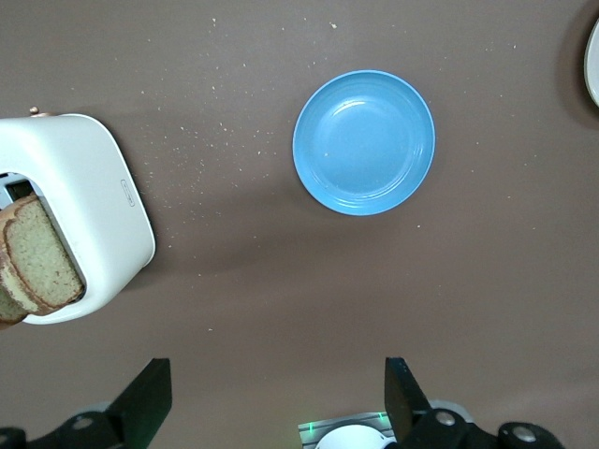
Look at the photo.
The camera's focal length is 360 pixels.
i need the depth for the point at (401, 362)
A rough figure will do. approx. 6 inches
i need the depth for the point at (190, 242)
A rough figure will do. approx. 22 inches
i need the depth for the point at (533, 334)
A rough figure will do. approx. 26 inches
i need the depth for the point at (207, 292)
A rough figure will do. approx. 23 inches
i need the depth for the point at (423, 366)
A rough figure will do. approx. 26 inches
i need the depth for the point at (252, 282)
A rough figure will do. approx. 23 inches
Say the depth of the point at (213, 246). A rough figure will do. approx. 22 inches
